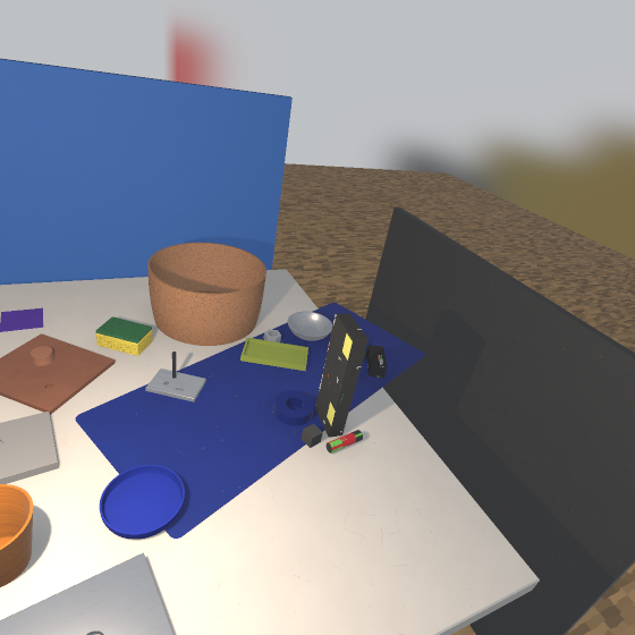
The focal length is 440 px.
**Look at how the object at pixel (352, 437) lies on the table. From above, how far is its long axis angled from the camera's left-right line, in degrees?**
34

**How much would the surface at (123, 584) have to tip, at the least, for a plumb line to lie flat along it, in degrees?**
90

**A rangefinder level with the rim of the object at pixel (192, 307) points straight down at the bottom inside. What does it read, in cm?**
12.2

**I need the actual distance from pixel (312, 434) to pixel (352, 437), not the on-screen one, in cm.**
6.9

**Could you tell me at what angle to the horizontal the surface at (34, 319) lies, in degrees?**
0

